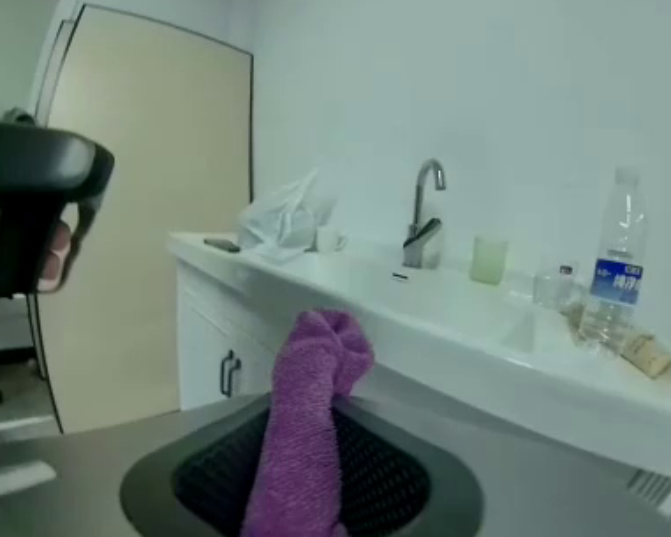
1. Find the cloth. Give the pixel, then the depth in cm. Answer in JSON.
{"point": [303, 472], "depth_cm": 7.3}
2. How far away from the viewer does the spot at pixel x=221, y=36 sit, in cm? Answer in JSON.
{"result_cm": 129.3}
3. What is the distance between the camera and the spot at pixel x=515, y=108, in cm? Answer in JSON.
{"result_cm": 52.6}
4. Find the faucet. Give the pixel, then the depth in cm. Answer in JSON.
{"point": [416, 247], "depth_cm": 61.8}
